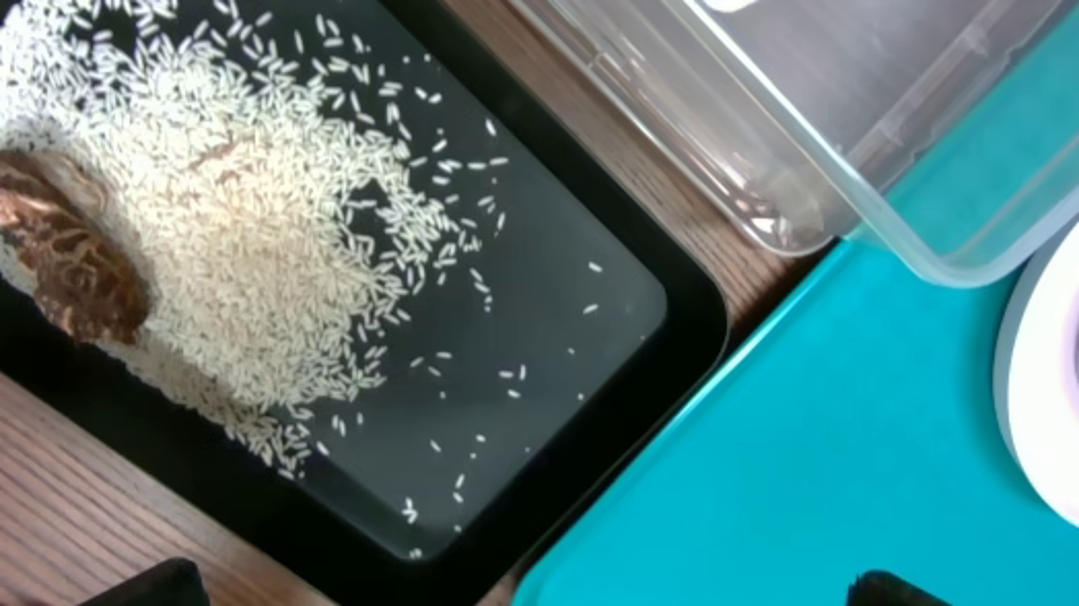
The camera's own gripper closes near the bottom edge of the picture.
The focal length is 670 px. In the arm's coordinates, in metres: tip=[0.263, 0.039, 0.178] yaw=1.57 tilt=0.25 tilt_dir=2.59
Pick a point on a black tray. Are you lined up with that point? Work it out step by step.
Black tray: at (336, 532)
Spot straight below the gripper: (467, 332)
Gap right in the image: about -0.057 m
Gap up in the image: about -0.088 m
Image right, in the arm's axes = (cos(yaw), sin(yaw)) = (cos(1.57), sin(1.57)) = (0.001, 1.000)
Image up, in the arm's axes = (-sin(yaw), cos(yaw)) = (-1.000, 0.001)
Move = gap right * image right + gap up * image up = -0.057 * (0.001, 1.000) + (-0.088) * (-1.000, 0.001) = (0.088, -0.057) m
Target = tip + move = (0.263, 0.039) + (0.088, -0.057) = (0.351, -0.018) m
Distance to move = sqrt(0.088^2 + (-0.057)^2) = 0.105 m
Lined up (within 0.02 m)? 0.105 >= 0.02, so no
